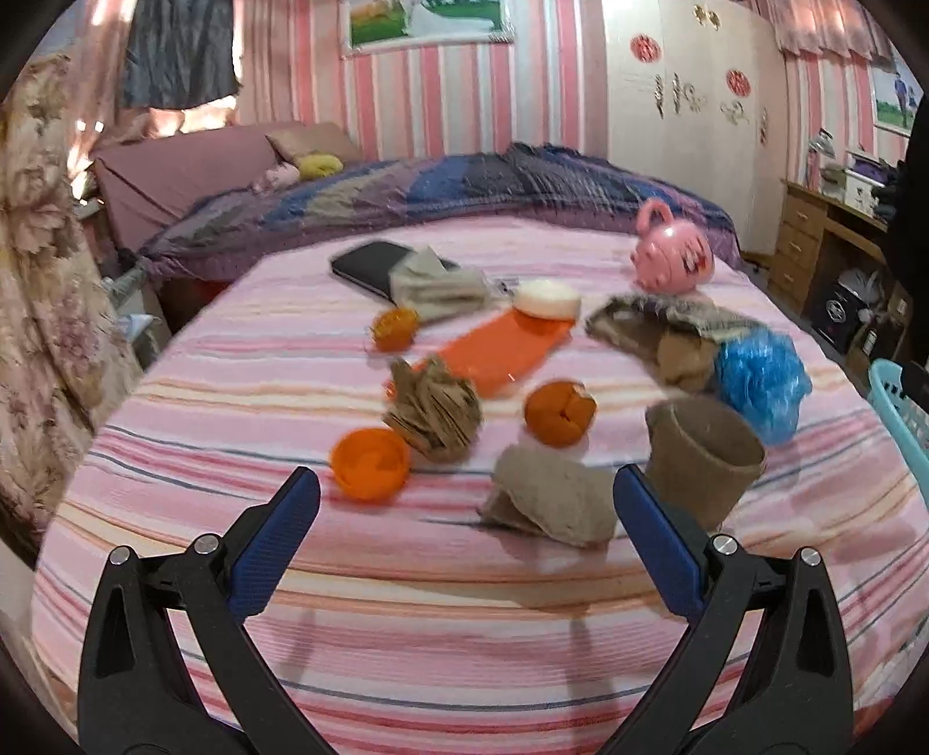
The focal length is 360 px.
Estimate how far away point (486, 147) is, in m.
2.39
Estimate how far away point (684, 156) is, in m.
1.72
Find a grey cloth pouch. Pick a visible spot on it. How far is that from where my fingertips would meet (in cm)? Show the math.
Where the fingertips would meet: at (463, 463), depth ~ 13.1 cm
Grey cloth pouch: at (424, 287), depth ~ 30.2 cm
Forward = object depth - fingertip depth = 30.2 - 13.1 = 17.1 cm
Right of the fingertips ~ -3.4 cm
Down from the fingertips ~ -10.5 cm
Straight-line distance = sqrt(forward**2 + right**2 + down**2) = sqrt(17.1**2 + (-3.4)**2 + (-10.5)**2) = 20.4 cm
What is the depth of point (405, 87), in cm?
210.3
